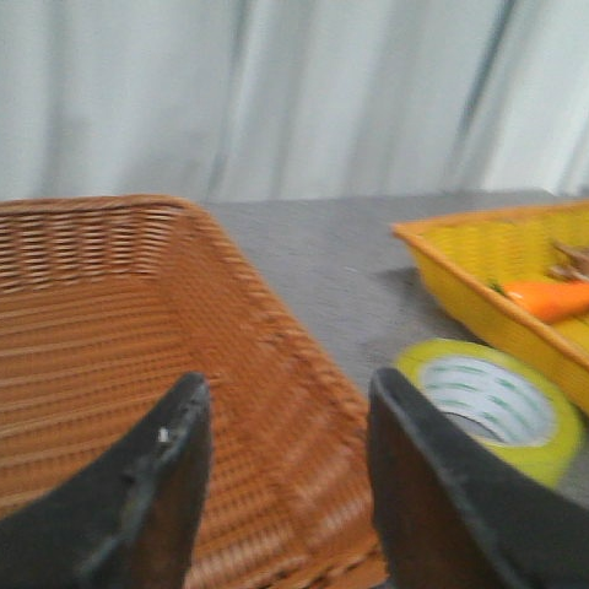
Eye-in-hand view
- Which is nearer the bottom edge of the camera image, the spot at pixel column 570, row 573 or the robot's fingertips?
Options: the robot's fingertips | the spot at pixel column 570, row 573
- the spot at pixel column 570, row 573
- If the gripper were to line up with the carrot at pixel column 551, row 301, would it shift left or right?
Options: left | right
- right
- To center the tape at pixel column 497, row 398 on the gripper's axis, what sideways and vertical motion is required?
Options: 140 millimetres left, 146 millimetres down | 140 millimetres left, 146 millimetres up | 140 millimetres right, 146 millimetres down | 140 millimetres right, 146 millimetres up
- 140 millimetres right, 146 millimetres down
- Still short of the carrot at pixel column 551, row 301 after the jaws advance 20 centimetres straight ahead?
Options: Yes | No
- Yes
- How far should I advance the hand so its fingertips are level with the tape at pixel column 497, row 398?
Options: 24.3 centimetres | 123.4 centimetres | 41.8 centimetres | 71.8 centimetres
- 24.3 centimetres
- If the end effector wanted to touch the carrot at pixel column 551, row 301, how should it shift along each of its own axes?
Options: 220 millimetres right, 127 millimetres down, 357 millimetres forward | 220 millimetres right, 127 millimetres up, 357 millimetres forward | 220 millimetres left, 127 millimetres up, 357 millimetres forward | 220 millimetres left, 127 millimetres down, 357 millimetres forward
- 220 millimetres right, 127 millimetres down, 357 millimetres forward
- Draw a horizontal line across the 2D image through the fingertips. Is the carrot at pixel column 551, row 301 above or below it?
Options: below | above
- above
